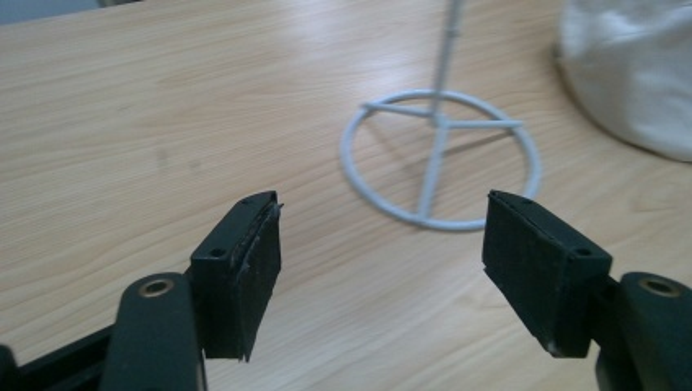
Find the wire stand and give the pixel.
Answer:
[434, 162]

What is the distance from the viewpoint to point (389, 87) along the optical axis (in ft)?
0.986

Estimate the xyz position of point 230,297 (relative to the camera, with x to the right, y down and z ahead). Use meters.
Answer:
(-0.022, 0.020, 0.069)

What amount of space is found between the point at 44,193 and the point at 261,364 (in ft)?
0.611

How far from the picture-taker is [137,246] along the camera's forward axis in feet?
0.663

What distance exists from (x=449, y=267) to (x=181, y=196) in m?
0.169

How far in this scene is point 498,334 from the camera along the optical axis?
0.171 metres

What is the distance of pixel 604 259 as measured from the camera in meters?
0.067

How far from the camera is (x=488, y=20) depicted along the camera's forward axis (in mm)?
381

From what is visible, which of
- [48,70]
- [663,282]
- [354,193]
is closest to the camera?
[663,282]

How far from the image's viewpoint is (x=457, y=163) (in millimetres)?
245

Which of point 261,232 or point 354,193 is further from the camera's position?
point 354,193

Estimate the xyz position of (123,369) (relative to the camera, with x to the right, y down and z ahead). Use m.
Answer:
(-0.031, 0.024, 0.049)

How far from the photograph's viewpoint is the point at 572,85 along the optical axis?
284 millimetres

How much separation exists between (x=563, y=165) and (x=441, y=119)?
0.090m

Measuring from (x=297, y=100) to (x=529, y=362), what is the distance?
0.774 ft

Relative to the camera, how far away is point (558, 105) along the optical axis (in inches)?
11.28

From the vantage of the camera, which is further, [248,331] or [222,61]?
[222,61]
